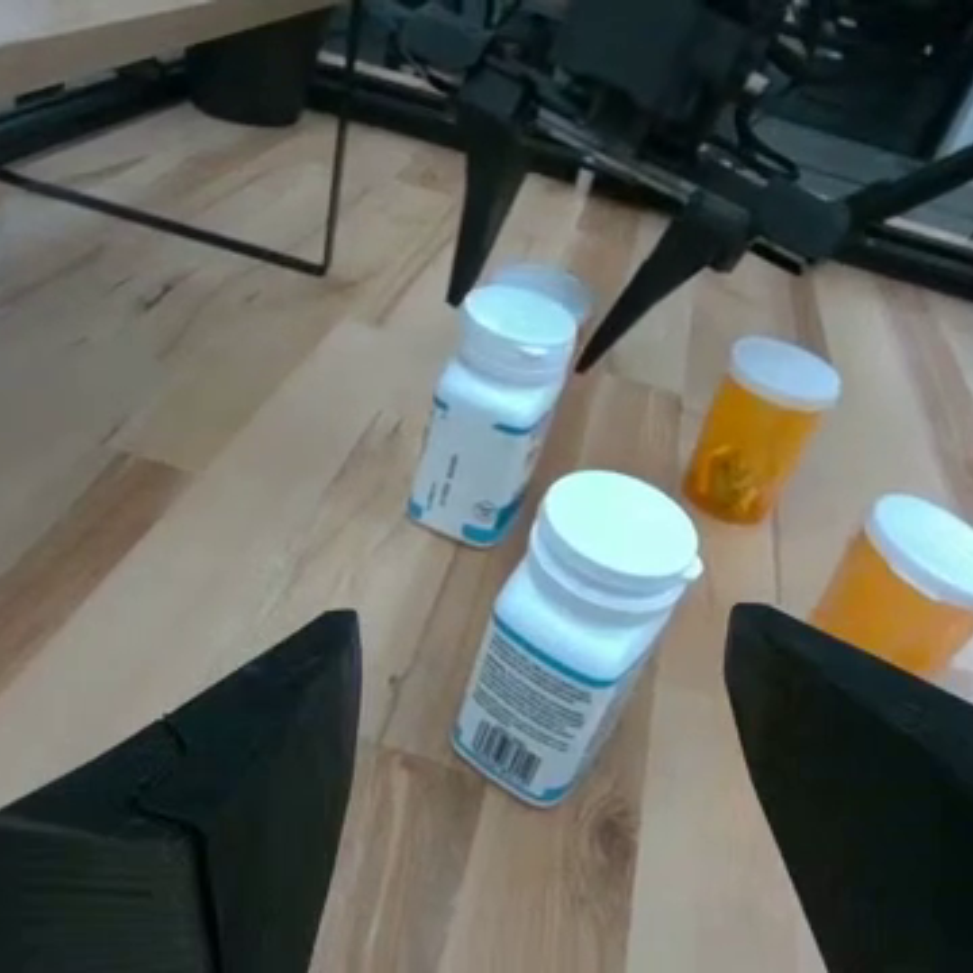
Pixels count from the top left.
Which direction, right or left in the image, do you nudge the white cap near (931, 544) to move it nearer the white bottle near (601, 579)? left
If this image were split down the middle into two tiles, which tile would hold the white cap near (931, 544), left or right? right
